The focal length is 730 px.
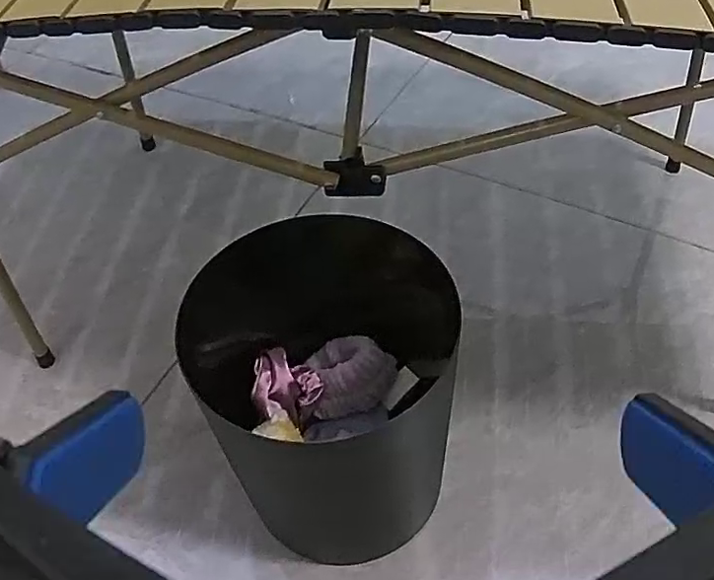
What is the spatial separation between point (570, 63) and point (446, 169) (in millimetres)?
379

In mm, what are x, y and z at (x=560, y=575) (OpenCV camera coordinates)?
(195, 283, 664)

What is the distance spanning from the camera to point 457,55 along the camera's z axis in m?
0.480

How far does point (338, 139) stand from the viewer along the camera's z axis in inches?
43.97

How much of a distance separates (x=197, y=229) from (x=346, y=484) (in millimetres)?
564

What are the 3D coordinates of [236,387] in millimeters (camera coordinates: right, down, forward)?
(-112, 91, 671)

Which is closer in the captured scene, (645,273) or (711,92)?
(711,92)

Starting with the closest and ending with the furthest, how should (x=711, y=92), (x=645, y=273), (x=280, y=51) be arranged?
1. (x=711, y=92)
2. (x=645, y=273)
3. (x=280, y=51)

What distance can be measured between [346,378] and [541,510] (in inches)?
9.60

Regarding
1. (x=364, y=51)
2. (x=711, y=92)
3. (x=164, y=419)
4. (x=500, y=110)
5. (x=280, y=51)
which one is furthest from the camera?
(x=280, y=51)

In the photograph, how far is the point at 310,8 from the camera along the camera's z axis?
1.346 feet

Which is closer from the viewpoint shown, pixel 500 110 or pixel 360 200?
pixel 360 200

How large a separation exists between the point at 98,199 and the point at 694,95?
86.5cm

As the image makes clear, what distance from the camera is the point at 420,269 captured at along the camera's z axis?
1.970 feet

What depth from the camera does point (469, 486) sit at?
737mm

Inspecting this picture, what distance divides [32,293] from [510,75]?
73.7 cm

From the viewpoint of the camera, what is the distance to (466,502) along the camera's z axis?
72.6 centimetres

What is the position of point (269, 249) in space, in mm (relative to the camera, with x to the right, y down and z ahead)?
(-74, -34, 620)

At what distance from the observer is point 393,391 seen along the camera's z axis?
2.352ft

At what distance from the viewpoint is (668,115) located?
1.108 m

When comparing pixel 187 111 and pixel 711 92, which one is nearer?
pixel 711 92

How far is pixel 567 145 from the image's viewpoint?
1.075 meters

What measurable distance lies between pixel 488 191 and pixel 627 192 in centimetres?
20.5
